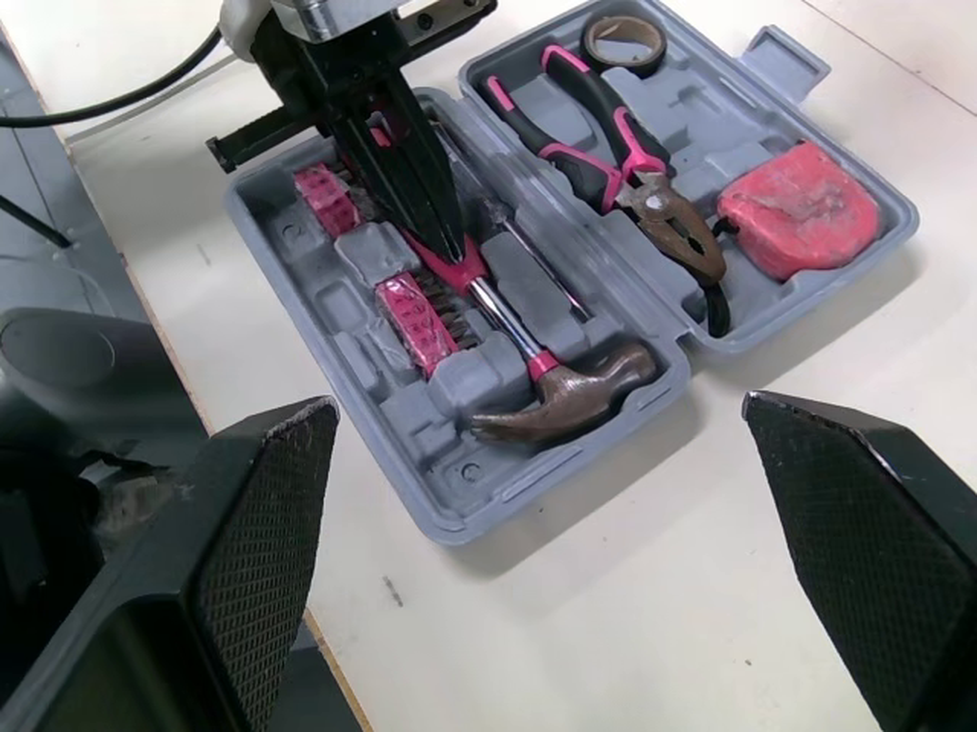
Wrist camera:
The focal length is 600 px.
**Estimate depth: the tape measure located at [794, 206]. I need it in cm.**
24.4 centimetres.

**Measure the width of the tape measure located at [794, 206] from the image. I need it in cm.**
Somewhere near 5.7 centimetres.

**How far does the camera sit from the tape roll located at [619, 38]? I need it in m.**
0.307 metres, roughly.

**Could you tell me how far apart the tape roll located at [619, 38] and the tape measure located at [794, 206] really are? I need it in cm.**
I get 13.5 centimetres.

